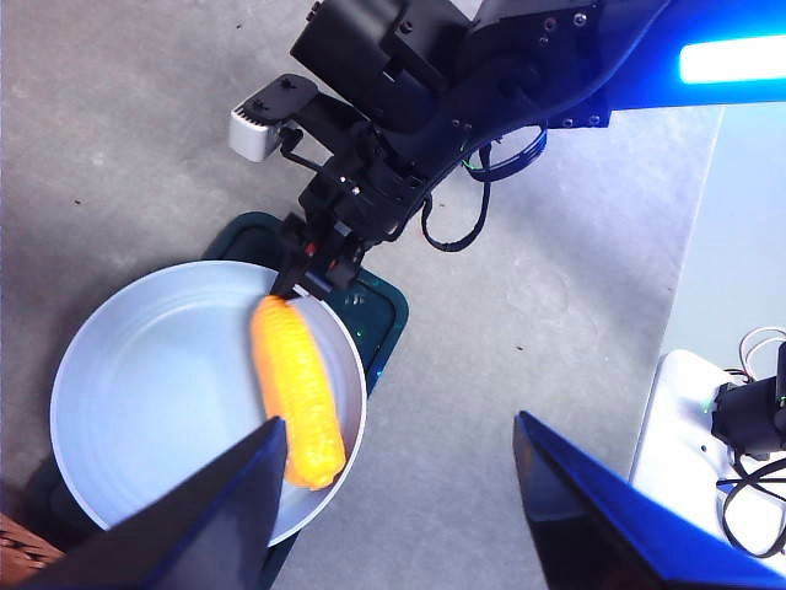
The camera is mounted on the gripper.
Input: How long is the corn, measured along its longest visible side? Tell me briefly.
Output: Around 14.4 cm, longest side.
Input: i wonder if the corn is wider than 2 cm
(Y/N)
Output: Y
Input: Please estimate how far the corn at pixel [297, 389] lies from the grey table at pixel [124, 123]. Tell me briefly.
Output: Roughly 27.9 cm.
